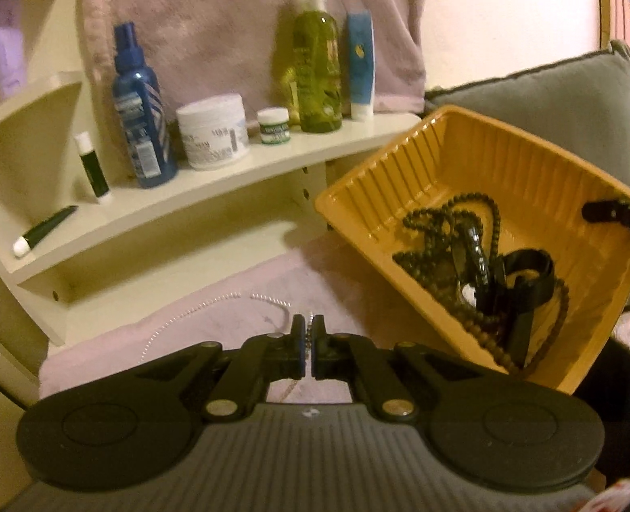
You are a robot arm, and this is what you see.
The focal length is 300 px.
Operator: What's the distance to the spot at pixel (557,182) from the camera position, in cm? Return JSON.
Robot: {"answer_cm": 21.1}
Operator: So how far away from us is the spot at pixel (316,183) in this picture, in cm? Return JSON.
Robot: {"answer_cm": 32.3}
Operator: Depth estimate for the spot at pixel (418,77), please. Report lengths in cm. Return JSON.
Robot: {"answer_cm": 37.1}
